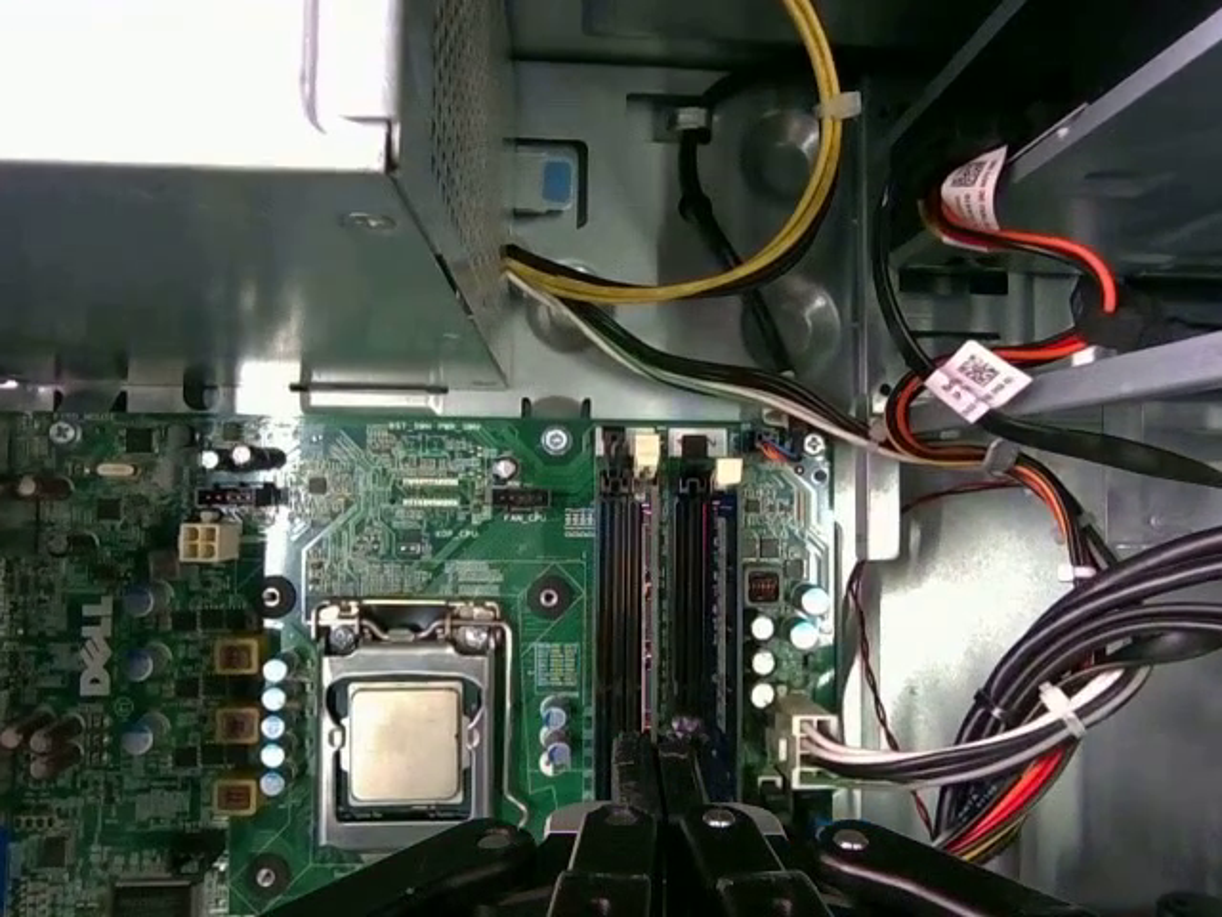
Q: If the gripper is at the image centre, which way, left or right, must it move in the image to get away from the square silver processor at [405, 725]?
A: right
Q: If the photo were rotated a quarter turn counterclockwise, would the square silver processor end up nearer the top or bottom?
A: bottom
